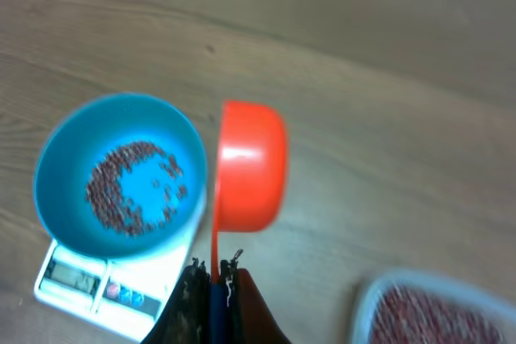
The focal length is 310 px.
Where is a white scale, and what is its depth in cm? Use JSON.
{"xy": [111, 291], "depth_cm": 33.8}
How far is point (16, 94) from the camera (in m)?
0.444
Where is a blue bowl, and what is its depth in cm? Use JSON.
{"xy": [124, 118], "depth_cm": 34.5}
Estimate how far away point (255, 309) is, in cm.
6.7
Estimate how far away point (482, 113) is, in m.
0.410
